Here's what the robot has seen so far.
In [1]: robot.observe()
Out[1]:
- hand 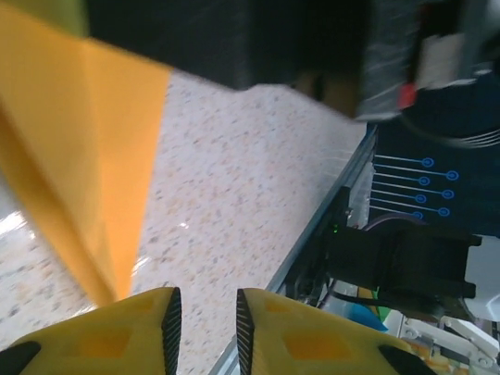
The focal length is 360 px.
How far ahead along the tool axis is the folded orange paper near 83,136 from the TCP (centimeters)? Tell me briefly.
4.4 cm in the pointing direction.
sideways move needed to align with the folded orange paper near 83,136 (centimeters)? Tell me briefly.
4.2 cm to the left, more or less.
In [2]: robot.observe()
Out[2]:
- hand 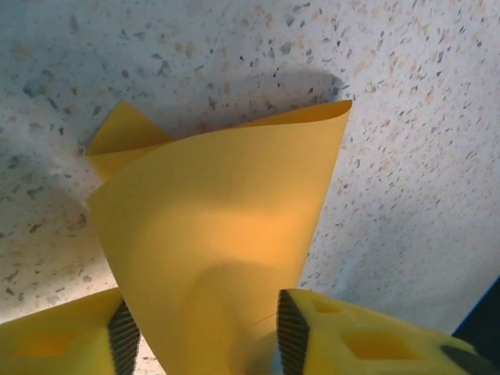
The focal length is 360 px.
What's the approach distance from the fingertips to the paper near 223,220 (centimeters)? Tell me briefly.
1.5 cm along the approach axis.
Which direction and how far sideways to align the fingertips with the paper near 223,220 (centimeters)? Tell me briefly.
Close to 0.4 cm to the right.
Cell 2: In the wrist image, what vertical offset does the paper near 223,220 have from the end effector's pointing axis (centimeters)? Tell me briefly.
Approximately 1.6 cm up.
